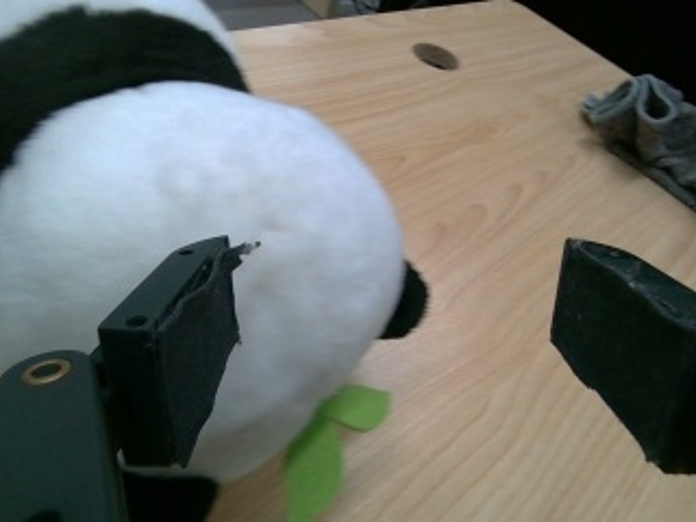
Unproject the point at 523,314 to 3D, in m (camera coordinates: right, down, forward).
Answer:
(0.101, 0.031, 0.272)

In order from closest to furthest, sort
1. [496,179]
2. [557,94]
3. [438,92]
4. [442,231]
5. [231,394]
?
[231,394]
[442,231]
[496,179]
[438,92]
[557,94]

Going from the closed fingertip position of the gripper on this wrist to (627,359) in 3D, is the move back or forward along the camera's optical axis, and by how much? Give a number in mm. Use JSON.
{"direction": "back", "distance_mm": 32}

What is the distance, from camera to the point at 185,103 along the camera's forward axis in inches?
5.39

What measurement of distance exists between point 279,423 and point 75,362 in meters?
0.090

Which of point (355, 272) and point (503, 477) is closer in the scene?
point (355, 272)

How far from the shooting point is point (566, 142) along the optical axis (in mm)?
417

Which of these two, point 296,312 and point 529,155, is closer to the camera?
point 296,312

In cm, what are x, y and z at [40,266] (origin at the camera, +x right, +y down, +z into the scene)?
(-7.6, 0.1, 11.5)

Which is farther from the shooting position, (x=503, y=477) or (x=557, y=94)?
(x=557, y=94)

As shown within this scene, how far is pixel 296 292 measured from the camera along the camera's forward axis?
136 mm

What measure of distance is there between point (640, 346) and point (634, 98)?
37.6 centimetres

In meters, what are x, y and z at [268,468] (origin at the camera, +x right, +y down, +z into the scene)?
(-0.031, 0.082, 0.186)

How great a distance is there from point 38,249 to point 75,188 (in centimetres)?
1.7

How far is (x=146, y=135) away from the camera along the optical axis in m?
0.128

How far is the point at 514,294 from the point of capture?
280 mm

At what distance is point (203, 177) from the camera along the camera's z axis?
0.127 m

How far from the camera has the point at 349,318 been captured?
146 millimetres

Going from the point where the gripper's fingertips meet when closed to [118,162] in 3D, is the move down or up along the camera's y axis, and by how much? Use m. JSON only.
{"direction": "up", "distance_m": 0.028}

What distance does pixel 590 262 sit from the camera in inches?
3.49

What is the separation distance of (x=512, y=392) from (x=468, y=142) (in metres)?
0.213

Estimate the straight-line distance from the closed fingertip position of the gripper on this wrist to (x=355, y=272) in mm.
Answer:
34

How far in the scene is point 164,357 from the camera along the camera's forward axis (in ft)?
0.224

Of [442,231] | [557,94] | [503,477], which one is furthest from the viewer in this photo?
[557,94]

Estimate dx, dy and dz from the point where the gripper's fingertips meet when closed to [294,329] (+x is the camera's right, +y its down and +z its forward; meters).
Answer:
(-0.026, 0.018, 0.027)

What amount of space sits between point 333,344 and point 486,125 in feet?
1.030

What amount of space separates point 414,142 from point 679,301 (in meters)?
0.298
